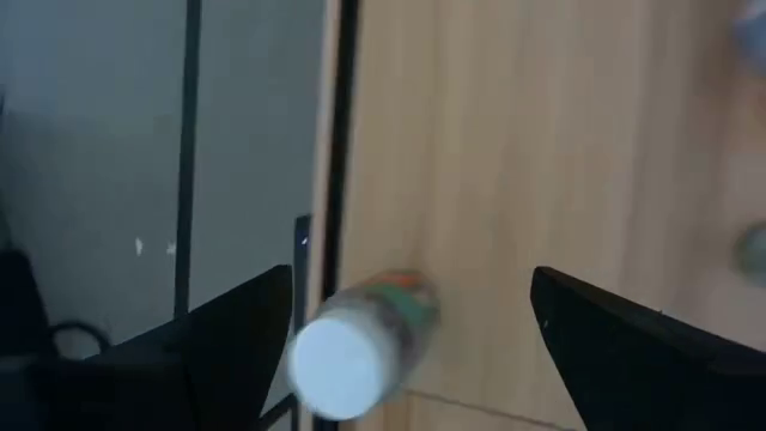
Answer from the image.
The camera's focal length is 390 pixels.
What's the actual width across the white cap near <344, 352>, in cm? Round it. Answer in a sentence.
The white cap near <344, 352> measures 5cm across.
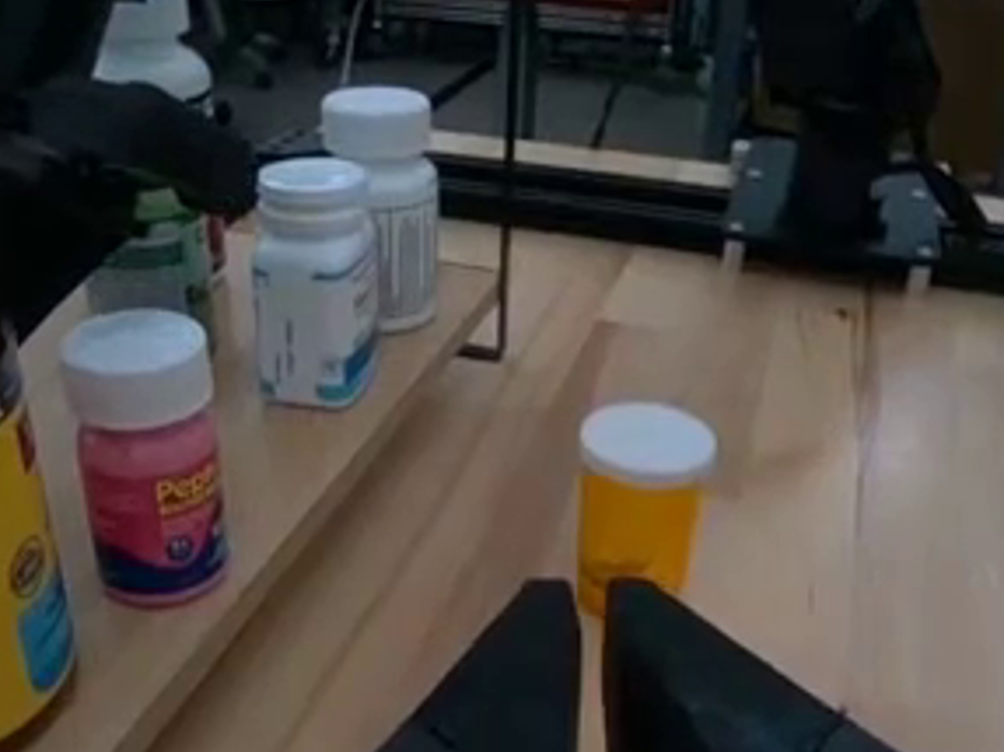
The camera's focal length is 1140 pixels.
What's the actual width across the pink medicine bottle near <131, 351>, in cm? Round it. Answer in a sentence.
The pink medicine bottle near <131, 351> measures 3cm across.
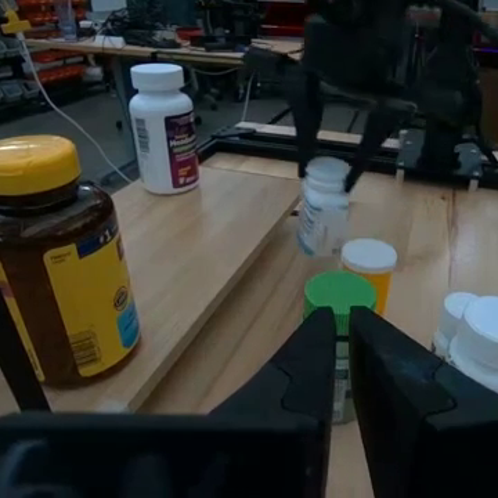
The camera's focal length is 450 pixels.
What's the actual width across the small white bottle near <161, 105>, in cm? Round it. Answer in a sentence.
The small white bottle near <161, 105> measures 6cm across.
